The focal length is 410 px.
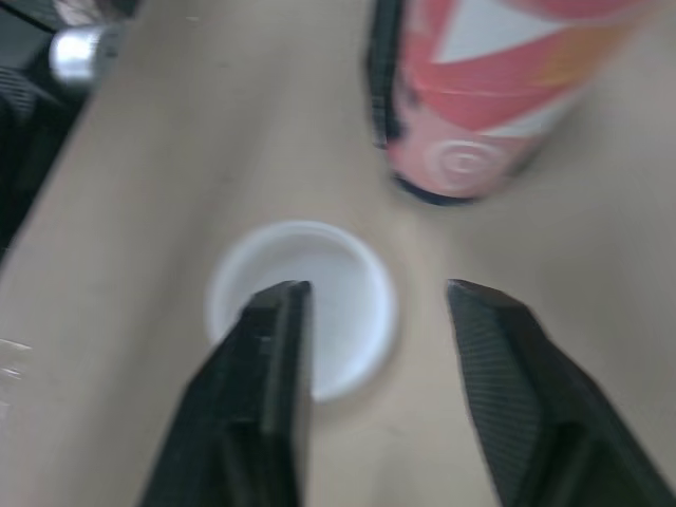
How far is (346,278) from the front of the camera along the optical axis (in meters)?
0.165

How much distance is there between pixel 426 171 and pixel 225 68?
0.361ft

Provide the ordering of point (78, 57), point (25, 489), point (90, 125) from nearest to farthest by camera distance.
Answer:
1. point (25, 489)
2. point (90, 125)
3. point (78, 57)

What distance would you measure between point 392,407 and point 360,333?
29mm

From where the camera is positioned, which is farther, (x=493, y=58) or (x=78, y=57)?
(x=78, y=57)

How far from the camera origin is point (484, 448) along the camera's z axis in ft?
0.257

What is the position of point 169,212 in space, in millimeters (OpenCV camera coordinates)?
(-71, -18, 174)

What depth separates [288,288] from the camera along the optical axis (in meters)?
0.085

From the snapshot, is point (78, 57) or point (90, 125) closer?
point (90, 125)

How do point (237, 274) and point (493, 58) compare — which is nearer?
point (493, 58)

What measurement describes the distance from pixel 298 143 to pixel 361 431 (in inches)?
4.79

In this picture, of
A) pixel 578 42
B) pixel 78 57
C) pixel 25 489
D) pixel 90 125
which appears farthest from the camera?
pixel 78 57

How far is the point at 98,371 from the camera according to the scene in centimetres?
15.5

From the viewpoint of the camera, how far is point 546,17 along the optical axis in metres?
0.090

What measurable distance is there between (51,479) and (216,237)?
103 mm

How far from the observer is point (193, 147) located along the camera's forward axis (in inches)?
7.23

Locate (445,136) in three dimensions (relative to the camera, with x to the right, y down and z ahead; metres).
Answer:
(0.037, -0.041, 0.140)

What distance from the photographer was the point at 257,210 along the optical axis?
174 mm

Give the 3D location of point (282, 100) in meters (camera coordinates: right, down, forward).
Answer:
(-0.026, -0.072, 0.191)

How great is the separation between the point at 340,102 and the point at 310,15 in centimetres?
5.5

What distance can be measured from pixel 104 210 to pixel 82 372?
2.61 inches

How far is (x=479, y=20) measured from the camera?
97mm

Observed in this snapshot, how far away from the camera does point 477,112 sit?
0.405 feet
